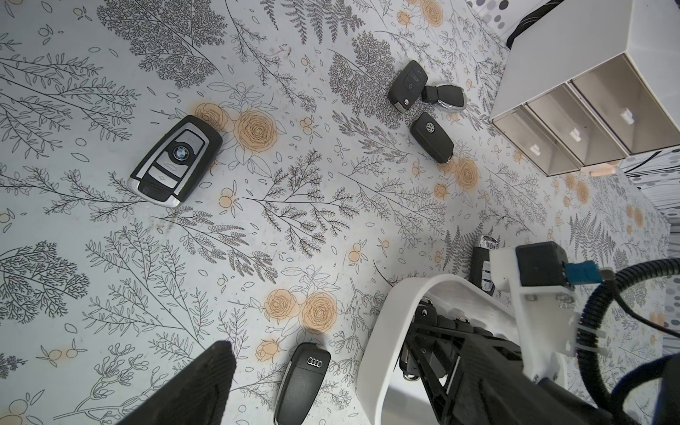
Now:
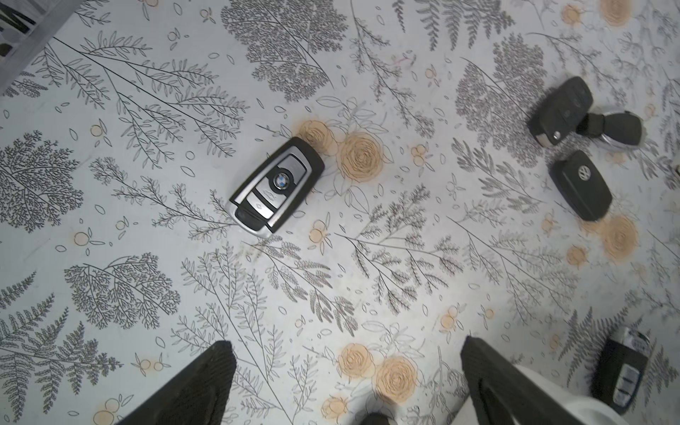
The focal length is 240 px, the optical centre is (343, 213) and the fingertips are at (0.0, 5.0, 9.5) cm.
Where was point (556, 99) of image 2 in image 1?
[401, 77]
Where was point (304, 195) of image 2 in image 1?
[207, 166]
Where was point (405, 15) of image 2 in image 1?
[276, 16]
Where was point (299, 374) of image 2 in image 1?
[229, 327]
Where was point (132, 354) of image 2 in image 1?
[37, 347]
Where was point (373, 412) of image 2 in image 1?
[302, 343]
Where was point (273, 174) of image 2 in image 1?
[172, 148]
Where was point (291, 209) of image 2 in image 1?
[196, 177]
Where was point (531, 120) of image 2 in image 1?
[389, 94]
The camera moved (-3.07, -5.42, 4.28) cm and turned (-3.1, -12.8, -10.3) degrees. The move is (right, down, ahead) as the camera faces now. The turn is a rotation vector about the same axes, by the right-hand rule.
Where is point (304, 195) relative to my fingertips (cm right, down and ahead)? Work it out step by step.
Same point in image 1: (207, 166)
Lens distortion: small
Without the rotation = (207, 166) rotated by (3.1, 12.8, 10.3) degrees = (280, 140)
Parallax in y = 140 − 195 = -55 px
Pixels from centre = 140 − 213 = -73 px
Depth = (focal length × move down − pixels from centre × move ahead) / parallax = (240 × (-5.42) − (-73) × 4.28) / (-55) = (-1300.8 − (-312.44)) / (-55) = -988.36 / (-55) = 18.0 cm
Right of the camera = (x − centre x) × depth / focal length = (304 − 343) × 18.0 / 240 = -2.9 cm
Down from the camera = (y − centre y) × depth / focal length = (195 − 213) × 18.0 / 240 = -1.4 cm
Offset = (right, down, depth) − fingertips = (-2.9, -1.4, 18.0) − (0.0, 5.0, 9.5) = (-2.9, -6.4, 8.5) cm
If I closed now, would that point be between the fingertips? no
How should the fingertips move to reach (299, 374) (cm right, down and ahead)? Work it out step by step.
Same point in image 1: (229, 327)
Lens distortion: small
Without the rotation = (229, 327) rotated by (3.1, 12.8, 10.3) degrees = (276, 288)
Parallax in y = 288 − 374 = -86 px
Pixels from centre = 288 − 213 = 75 px
Depth = (focal length × move down − pixels from centre × move ahead) / parallax = (240 × (-5.42) − 75 × 4.28) / (-86) = (-1300.8 − 321) / (-86) = -1621.8 / (-86) = 18.9 cm
Right of the camera ≈ -3.5 cm
Down from the camera ≈ 11.9 cm
Offset = (right, down, depth) − fingertips = (-3.5, 11.9, 18.9) − (0.0, 5.0, 9.5) = (-3.5, 6.9, 9.4) cm
If I closed now, would that point be between the fingertips? no
